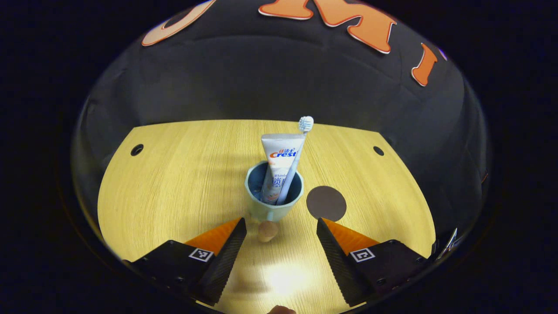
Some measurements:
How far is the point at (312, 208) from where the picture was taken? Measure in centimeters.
about 27.3 cm
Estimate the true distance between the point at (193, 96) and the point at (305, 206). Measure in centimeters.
about 50.5 cm
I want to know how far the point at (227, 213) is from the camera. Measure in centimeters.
about 23.8 cm
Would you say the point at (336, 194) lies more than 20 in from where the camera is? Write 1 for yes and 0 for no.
0
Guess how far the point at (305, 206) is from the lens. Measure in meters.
about 0.276 m
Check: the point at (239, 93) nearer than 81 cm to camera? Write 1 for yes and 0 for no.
1
